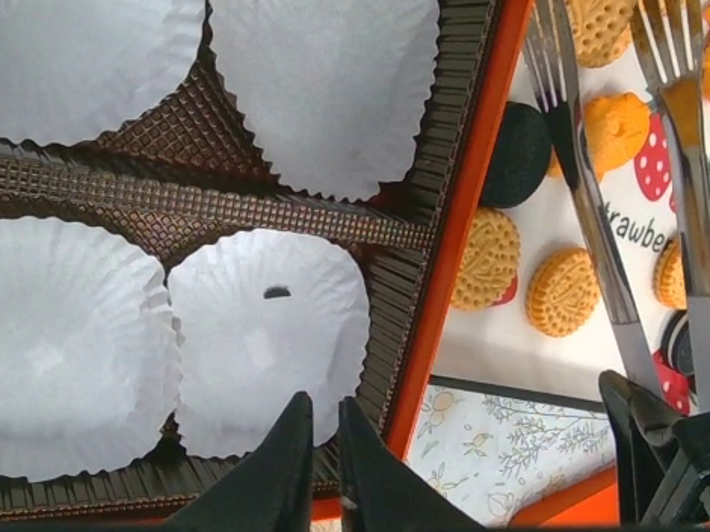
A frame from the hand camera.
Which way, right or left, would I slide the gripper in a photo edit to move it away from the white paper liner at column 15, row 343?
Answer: Right.
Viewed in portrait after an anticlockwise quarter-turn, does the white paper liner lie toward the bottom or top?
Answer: Bottom.
